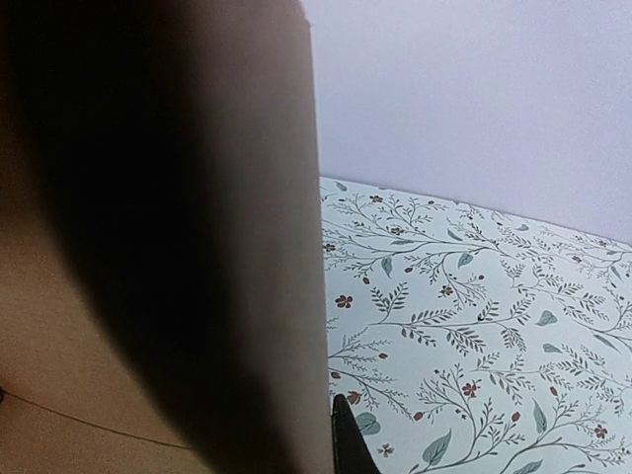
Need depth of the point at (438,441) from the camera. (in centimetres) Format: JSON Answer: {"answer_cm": 20.5}
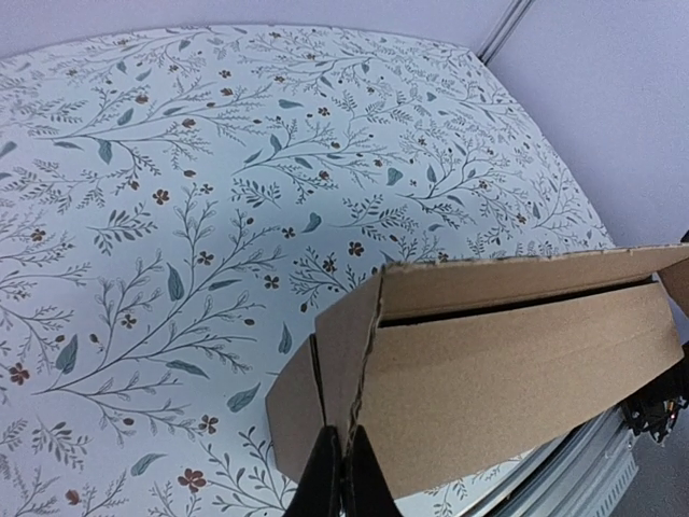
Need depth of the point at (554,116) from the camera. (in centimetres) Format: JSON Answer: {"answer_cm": 68.0}
